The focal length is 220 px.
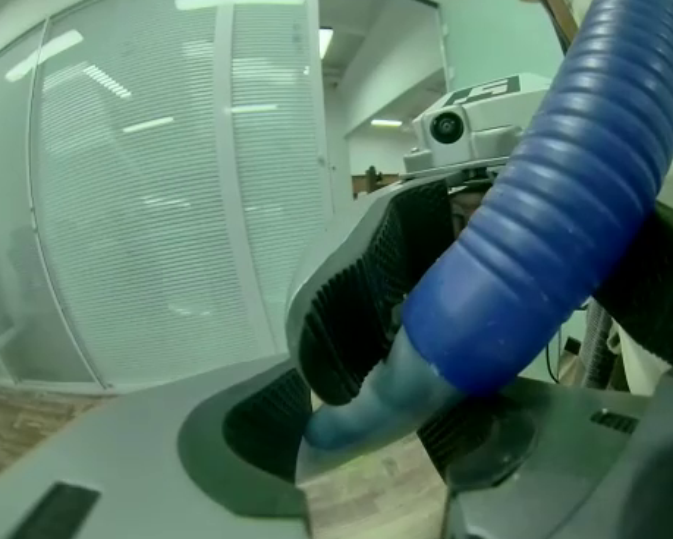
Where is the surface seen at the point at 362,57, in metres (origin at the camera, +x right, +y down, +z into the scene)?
(0.361, -3.414, 2.633)

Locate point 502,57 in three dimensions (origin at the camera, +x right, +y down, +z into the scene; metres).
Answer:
(0.893, -1.147, 0.689)

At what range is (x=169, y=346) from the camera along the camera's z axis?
1127 mm

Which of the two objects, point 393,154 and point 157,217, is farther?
point 393,154

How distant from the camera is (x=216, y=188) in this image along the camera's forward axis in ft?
3.125

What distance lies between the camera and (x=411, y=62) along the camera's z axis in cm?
181.8

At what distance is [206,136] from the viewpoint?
2.825 feet

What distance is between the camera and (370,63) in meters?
2.526

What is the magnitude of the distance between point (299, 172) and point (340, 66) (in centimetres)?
404.0

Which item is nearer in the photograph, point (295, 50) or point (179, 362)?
point (295, 50)

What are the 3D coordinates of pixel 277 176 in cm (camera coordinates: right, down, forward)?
(-29.6, -45.4, 102.2)

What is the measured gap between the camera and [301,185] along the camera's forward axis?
1066 mm

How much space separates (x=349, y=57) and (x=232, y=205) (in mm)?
4046

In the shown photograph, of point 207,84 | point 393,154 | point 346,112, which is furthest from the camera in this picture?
point 393,154

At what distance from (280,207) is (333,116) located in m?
4.205

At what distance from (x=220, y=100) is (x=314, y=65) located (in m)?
0.504

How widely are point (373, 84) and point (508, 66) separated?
8.659 ft

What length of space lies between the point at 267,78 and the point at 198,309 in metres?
1.243

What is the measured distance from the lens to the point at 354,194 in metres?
4.762

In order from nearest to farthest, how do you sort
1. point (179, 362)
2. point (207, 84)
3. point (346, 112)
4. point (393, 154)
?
point (207, 84), point (179, 362), point (346, 112), point (393, 154)

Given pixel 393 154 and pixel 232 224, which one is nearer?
pixel 232 224

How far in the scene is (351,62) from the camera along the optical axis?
3004 mm

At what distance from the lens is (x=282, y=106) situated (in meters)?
0.906
